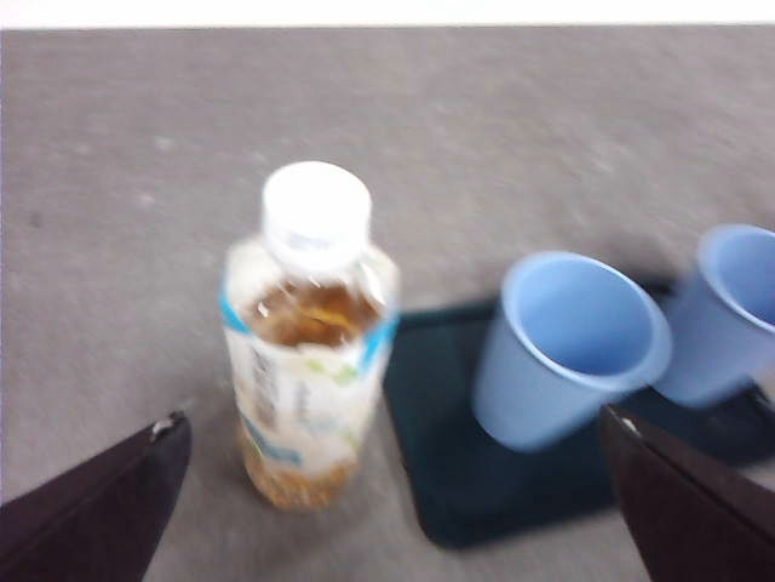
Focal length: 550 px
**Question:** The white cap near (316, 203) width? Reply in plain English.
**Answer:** Approximately 3.1 centimetres.

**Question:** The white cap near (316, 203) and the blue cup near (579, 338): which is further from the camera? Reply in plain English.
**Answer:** The blue cup, it's more distant.

